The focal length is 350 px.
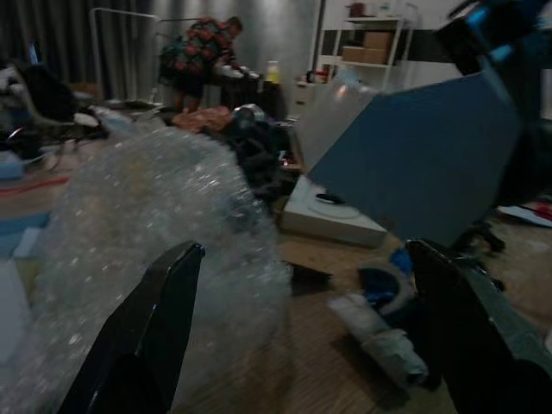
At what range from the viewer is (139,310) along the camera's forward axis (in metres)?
0.073

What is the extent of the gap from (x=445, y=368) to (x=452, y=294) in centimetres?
1.7

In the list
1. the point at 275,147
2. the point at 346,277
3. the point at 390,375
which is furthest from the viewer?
the point at 275,147

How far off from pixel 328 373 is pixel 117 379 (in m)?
0.168

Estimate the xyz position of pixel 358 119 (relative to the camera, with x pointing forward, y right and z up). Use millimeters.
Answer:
(167, 36, 40)

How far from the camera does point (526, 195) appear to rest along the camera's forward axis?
0.667 ft

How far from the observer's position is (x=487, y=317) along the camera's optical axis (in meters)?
0.070

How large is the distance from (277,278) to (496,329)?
11.7cm

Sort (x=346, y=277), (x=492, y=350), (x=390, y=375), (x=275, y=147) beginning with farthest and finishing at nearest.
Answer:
(x=275, y=147)
(x=346, y=277)
(x=390, y=375)
(x=492, y=350)

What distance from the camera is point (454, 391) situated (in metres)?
0.078

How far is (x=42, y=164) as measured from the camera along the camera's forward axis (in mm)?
523

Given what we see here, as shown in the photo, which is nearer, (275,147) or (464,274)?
(464,274)

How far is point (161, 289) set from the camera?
0.078m

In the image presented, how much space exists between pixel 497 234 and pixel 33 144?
65.0 cm

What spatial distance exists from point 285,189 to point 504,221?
31.2cm

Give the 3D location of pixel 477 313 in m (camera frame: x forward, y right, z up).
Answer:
(0.073, 0.040, -0.023)

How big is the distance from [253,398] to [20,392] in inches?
4.18

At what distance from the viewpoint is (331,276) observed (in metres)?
0.296

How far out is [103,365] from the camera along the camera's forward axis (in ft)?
0.205

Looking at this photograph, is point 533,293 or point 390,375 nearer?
point 390,375

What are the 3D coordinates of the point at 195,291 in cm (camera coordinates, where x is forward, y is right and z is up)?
(10.3, -2.6, -2.6)

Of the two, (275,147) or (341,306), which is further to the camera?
(275,147)

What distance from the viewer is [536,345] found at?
0.065 meters
